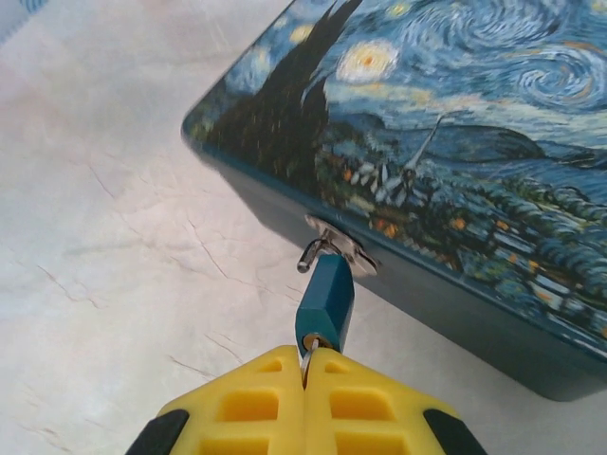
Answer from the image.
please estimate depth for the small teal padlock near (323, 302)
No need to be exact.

Around 9 cm

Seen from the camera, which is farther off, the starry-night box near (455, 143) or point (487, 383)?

Point (487, 383)

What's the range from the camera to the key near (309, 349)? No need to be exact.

Around 9 cm

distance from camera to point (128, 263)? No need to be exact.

Around 23 cm

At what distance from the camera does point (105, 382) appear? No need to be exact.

Around 20 cm

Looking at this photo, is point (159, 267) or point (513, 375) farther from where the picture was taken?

Point (159, 267)

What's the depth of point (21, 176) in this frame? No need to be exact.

Around 32 cm

